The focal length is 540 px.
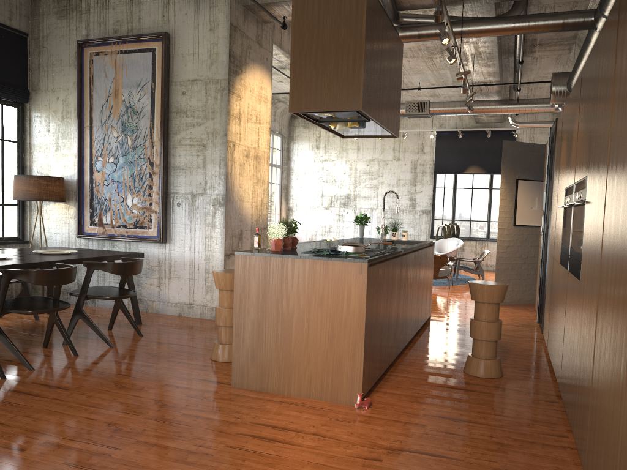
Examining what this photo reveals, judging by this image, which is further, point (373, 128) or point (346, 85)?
point (373, 128)

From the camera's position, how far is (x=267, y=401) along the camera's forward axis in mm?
4673

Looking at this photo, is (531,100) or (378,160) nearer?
(531,100)

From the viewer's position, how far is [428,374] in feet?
18.5

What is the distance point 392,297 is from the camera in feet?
18.4

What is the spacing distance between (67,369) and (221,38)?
4.98m

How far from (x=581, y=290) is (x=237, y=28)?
6.13 m

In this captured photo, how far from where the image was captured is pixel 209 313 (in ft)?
26.6

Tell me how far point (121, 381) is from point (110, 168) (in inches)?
176

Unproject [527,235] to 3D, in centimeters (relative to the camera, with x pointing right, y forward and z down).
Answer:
(416, 1054, -32)

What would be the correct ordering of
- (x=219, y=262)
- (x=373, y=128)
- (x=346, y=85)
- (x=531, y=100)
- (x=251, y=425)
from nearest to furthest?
1. (x=251, y=425)
2. (x=346, y=85)
3. (x=373, y=128)
4. (x=219, y=262)
5. (x=531, y=100)

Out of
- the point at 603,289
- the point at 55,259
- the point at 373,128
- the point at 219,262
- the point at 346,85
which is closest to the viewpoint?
the point at 603,289

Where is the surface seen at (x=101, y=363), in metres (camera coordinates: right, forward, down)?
(-2.21, 5.65, 1.15)

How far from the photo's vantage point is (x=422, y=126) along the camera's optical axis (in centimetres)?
1784

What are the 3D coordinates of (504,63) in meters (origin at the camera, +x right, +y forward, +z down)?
(4.44, 12.61, -4.40)

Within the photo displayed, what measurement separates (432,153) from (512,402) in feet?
45.4

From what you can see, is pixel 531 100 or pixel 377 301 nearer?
pixel 377 301

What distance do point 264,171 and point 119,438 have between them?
5.91 m

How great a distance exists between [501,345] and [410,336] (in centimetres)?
125

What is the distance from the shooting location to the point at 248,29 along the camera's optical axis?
8259mm

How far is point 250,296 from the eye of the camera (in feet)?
16.1

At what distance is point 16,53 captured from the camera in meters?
8.76

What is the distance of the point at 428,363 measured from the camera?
6089mm
